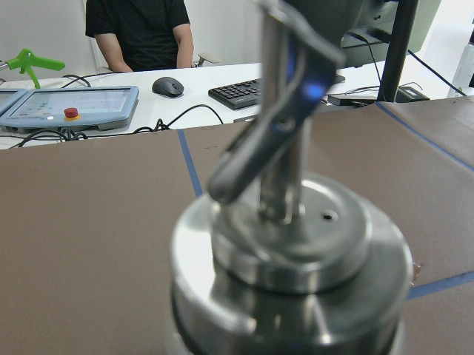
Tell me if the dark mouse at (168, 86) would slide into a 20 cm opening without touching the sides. Yes.
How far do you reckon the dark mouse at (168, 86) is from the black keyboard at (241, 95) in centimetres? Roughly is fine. Approx. 22 cm.
